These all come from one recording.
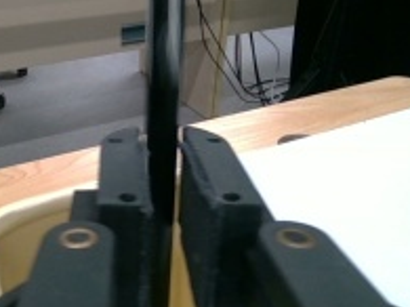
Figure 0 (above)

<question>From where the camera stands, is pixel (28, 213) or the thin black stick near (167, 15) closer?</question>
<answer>the thin black stick near (167, 15)</answer>
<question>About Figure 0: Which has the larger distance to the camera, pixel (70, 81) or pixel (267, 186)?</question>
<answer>pixel (70, 81)</answer>
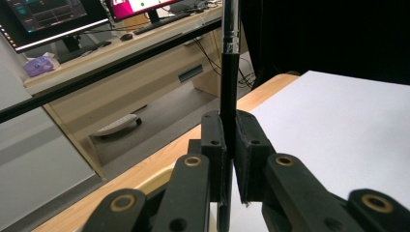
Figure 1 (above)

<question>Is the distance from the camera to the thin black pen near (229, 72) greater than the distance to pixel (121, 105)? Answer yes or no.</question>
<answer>no</answer>
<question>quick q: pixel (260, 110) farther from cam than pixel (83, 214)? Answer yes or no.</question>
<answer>yes</answer>
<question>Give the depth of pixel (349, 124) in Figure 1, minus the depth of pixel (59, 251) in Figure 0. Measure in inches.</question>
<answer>12.5 inches</answer>
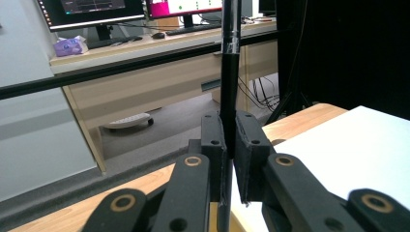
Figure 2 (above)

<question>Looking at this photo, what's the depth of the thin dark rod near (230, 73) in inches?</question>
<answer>3.7 inches</answer>
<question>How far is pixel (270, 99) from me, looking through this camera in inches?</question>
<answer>76.0 inches</answer>
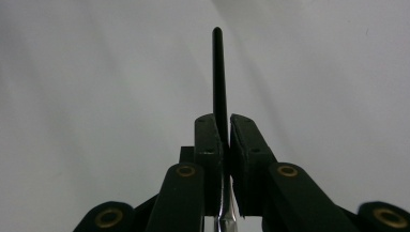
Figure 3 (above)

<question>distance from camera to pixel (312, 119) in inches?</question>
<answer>8.8 inches</answer>
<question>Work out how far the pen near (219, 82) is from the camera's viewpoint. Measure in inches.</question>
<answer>4.6 inches</answer>
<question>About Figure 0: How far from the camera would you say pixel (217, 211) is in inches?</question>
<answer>3.1 inches</answer>
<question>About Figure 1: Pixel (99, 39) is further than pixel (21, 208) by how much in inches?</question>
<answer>22.8 inches</answer>
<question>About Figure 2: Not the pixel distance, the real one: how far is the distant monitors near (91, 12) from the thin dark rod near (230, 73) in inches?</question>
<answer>63.1 inches</answer>
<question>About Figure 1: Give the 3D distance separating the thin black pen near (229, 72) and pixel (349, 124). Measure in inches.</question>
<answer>15.3 inches</answer>
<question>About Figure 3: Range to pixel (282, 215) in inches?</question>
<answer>2.4 inches</answer>
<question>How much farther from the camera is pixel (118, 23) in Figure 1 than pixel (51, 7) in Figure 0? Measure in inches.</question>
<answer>15.0 inches</answer>
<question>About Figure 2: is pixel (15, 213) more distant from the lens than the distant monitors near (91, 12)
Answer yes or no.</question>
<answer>no</answer>
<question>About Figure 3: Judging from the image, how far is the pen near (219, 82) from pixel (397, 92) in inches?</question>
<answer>8.9 inches</answer>
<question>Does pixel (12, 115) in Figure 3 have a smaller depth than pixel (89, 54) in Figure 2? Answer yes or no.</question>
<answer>yes</answer>
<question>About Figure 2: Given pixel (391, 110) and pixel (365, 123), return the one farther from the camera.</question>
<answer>pixel (391, 110)</answer>
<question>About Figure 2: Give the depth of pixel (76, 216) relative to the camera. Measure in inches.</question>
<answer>13.7 inches</answer>
